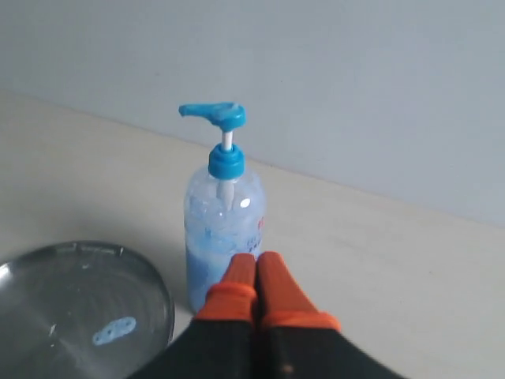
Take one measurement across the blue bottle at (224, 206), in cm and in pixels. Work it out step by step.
Real size ≈ 8.4 cm
Edge pixels: (184, 208), (265, 205)
Size in pixels = √((265 − 184)² + (208 − 205)²) = 81 px
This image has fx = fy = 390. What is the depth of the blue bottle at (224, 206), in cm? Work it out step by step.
Depth = focal length × real size / size in pixels = 390 × 8.4 / 81 = 40.4 cm
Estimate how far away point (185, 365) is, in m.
0.07
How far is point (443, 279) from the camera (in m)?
0.55
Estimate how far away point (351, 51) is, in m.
0.57
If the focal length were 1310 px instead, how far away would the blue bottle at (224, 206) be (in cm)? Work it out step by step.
Depth = focal length × real size / size in pixels = 1310 × 8.4 / 81 = 135.9 cm
